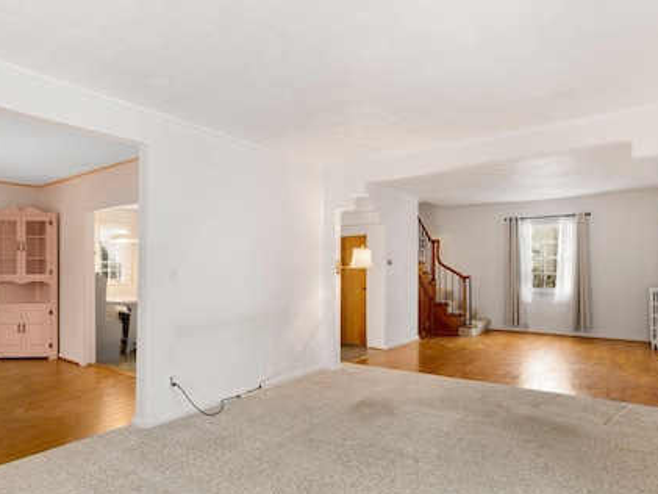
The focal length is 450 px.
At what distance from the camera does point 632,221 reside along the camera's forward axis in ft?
27.2

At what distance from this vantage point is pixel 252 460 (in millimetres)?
2905

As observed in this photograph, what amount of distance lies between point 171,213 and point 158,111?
2.74 feet

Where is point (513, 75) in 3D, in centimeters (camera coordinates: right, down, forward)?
(123, -114, 316)

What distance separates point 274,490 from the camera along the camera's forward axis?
2.51 meters

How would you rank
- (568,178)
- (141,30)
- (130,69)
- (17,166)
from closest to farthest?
(141,30) < (130,69) < (17,166) < (568,178)

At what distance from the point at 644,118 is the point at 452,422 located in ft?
9.67

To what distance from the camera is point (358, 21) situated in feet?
8.02

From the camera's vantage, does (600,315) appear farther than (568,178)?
Yes

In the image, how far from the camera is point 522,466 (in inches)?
113

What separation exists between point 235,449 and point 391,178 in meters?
3.44

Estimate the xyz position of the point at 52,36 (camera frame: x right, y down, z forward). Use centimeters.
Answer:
(-155, -117, 251)

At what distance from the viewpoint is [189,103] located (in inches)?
140

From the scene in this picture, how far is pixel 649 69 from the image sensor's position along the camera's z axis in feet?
10.3

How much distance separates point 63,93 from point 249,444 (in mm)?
2822

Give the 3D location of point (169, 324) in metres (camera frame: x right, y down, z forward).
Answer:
(-1.37, 0.67, 3.75)

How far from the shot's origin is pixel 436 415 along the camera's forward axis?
387cm

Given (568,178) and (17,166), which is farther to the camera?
(568,178)

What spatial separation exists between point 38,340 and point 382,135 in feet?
18.2

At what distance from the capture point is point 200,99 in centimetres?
346

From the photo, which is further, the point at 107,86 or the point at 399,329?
the point at 399,329

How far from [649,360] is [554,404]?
3.19 metres

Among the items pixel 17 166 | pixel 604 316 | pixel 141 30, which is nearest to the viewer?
pixel 141 30
